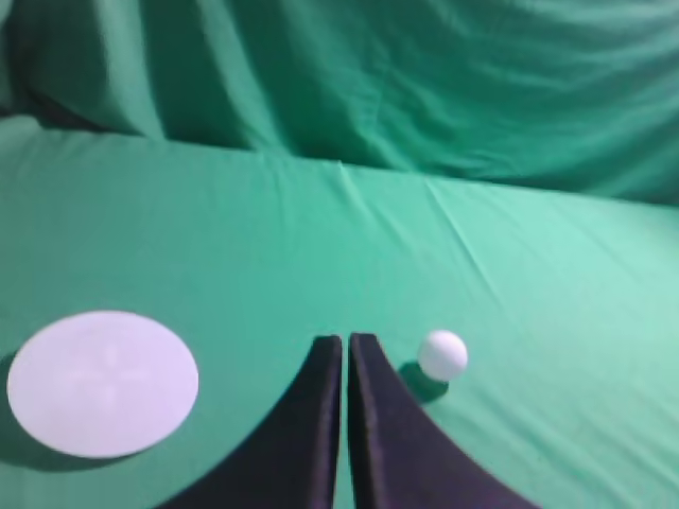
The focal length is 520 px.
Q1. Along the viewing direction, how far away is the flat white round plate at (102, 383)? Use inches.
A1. About 13.8 in.

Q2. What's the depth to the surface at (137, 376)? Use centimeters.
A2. Estimated at 36.1 cm.

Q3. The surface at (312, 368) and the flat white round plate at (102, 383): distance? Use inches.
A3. Looks like 11.9 in.

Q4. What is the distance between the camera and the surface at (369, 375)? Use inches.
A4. The surface at (369, 375) sits about 3.8 in away.

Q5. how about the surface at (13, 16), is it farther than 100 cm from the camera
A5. no

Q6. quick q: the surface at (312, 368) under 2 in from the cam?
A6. no

